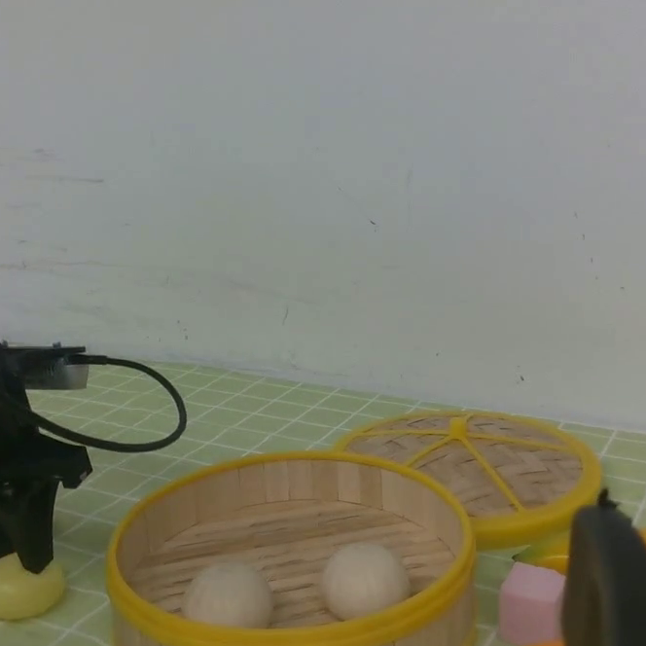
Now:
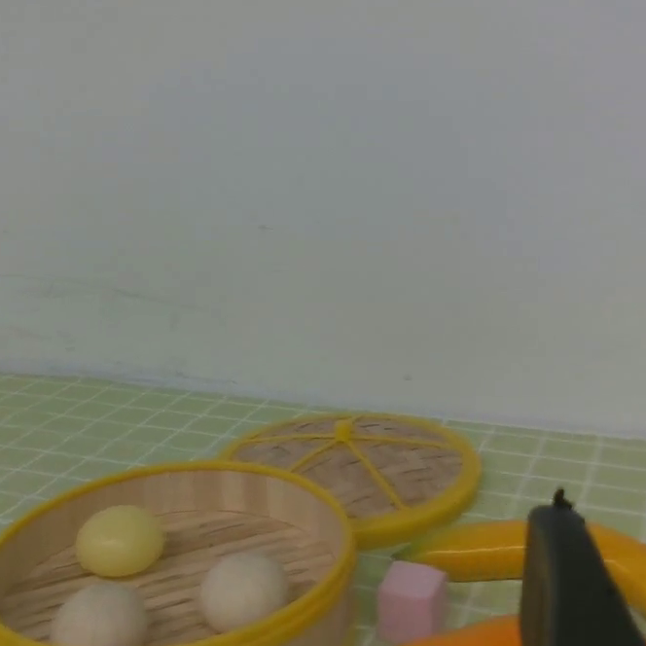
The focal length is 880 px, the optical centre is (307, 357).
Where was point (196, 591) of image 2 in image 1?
[317, 577]
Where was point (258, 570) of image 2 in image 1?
[378, 562]
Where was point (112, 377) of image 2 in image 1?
[229, 366]
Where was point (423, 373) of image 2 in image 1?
[542, 374]
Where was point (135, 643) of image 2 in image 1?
[262, 622]
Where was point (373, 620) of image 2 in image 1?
[494, 620]
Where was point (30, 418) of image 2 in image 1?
[152, 402]
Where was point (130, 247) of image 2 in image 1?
[252, 240]
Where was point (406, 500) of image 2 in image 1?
[524, 501]
